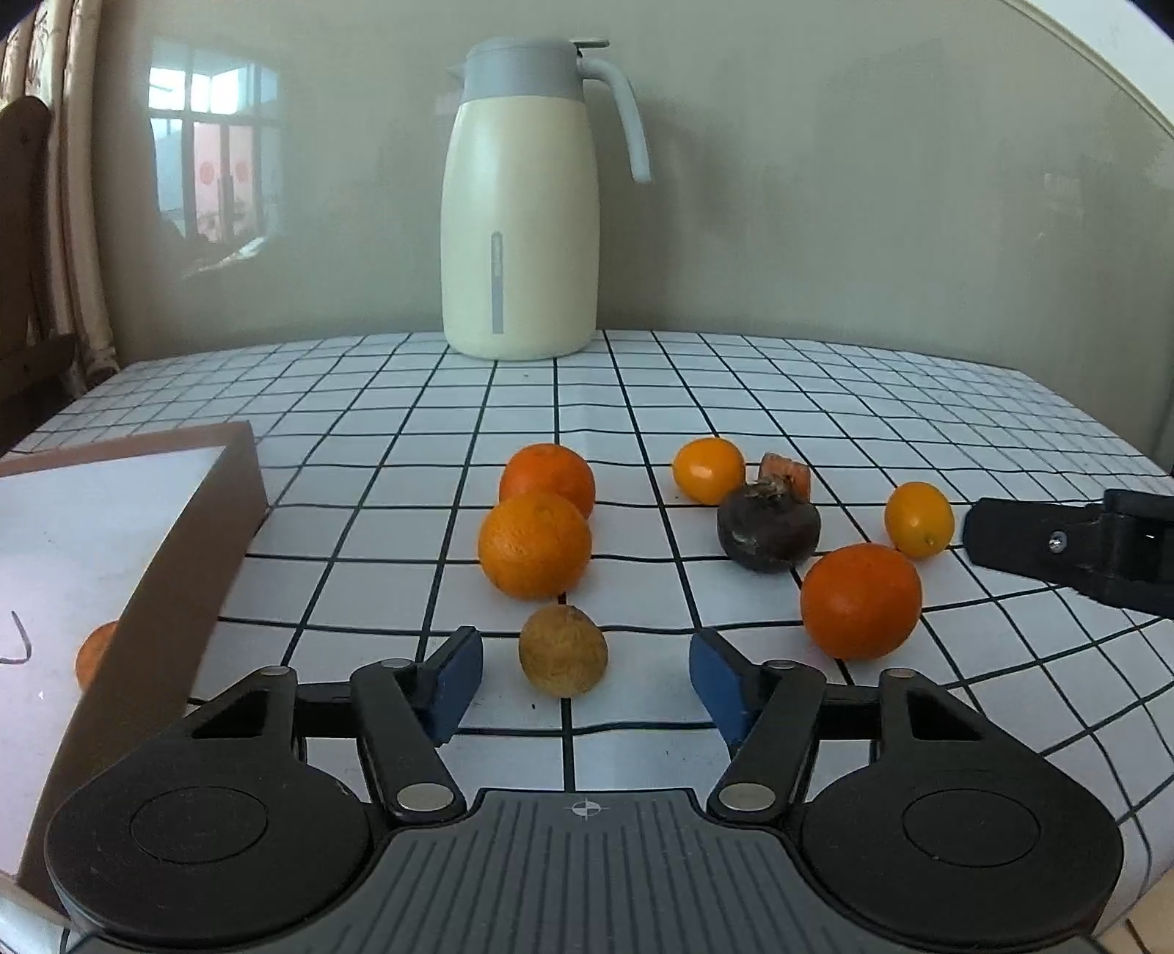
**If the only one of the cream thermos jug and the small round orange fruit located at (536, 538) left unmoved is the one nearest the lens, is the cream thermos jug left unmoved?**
No.

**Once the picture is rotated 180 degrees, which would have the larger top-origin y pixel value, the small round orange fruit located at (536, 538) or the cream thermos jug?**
The cream thermos jug.

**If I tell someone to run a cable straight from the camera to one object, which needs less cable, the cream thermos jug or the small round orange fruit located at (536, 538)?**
The small round orange fruit.

